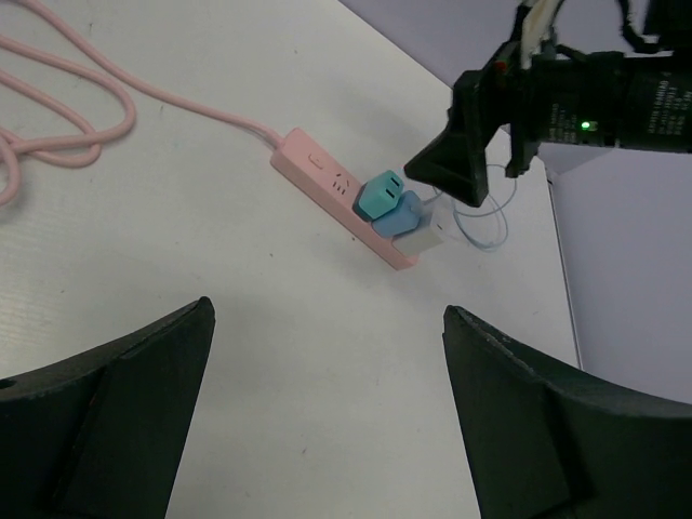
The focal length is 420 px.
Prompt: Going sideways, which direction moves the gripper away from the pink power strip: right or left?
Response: right

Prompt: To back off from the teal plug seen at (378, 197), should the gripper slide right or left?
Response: left

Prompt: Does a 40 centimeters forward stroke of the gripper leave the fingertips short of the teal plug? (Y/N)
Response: N

